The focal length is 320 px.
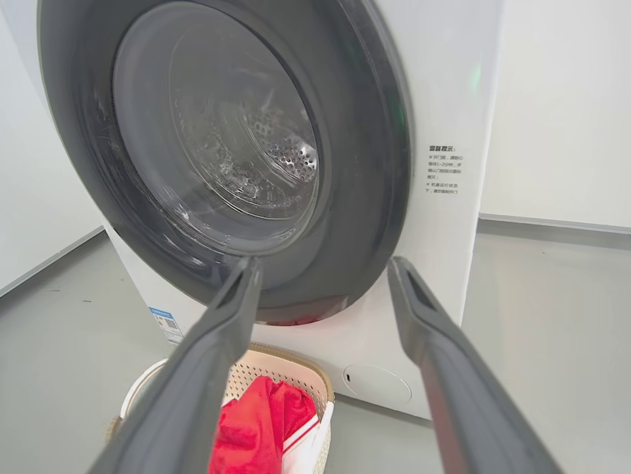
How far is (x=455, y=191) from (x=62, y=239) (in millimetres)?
1227

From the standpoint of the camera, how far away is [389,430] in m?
0.51

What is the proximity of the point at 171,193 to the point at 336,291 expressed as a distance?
27.6cm

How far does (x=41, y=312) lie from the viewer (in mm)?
858

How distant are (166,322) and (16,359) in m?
0.43

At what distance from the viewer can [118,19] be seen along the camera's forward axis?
30.1cm

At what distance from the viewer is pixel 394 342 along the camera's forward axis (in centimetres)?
41.0

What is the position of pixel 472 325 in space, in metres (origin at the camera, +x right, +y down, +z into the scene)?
(0.316, 0.179, 0.662)

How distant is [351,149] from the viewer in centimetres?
25.4

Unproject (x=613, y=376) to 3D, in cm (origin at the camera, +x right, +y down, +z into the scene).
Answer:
(50.4, 23.7, 53.9)

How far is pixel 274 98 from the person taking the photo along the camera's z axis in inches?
12.38

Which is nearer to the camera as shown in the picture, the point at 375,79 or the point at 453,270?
the point at 375,79

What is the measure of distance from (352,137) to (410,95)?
55 millimetres

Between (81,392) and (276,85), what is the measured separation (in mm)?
702

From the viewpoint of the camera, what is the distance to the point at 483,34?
0.692 ft

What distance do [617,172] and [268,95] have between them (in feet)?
2.67

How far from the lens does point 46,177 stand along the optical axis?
972 mm

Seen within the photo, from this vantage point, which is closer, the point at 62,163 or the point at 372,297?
the point at 372,297

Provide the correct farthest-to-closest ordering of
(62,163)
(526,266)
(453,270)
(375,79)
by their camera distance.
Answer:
(62,163) → (526,266) → (453,270) → (375,79)

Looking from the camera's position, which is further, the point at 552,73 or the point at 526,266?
the point at 526,266

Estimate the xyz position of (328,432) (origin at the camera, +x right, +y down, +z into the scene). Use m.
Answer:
(0.016, 0.234, 0.389)

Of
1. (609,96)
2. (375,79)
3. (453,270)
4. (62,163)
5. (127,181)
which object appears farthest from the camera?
(62,163)

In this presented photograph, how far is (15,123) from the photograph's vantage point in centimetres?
86.8
